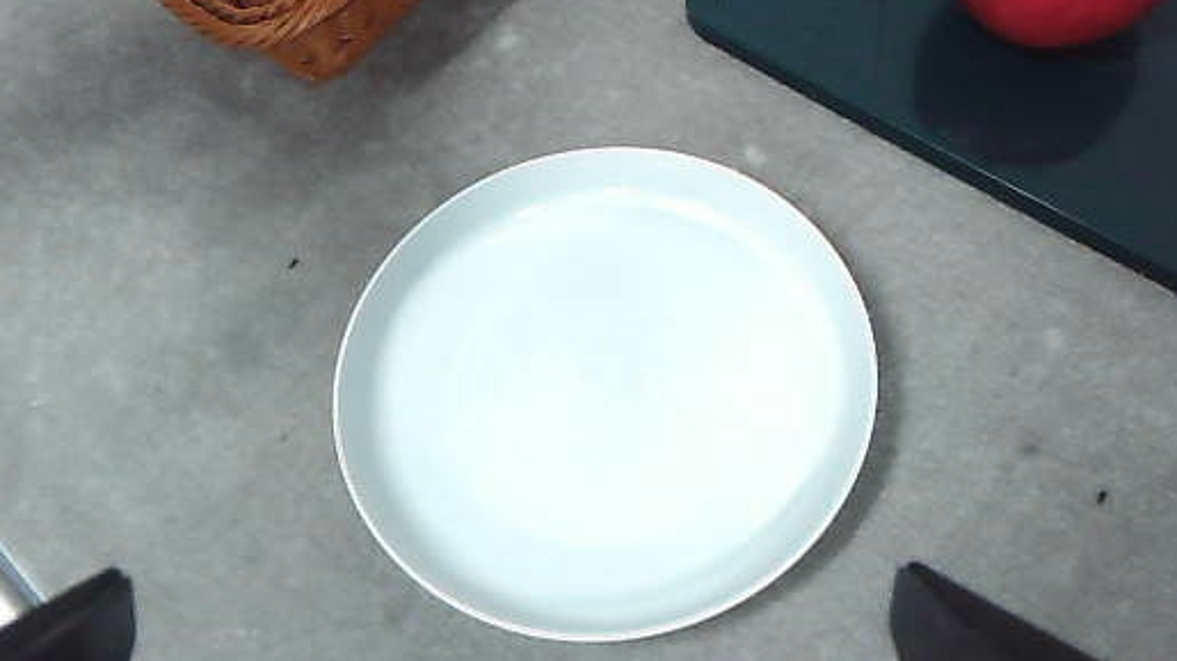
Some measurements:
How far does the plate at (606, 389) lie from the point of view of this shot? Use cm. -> 36.4cm
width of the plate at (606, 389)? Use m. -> 0.184m
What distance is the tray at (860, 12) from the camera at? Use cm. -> 41.6cm
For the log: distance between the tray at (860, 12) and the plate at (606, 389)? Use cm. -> 19.1cm
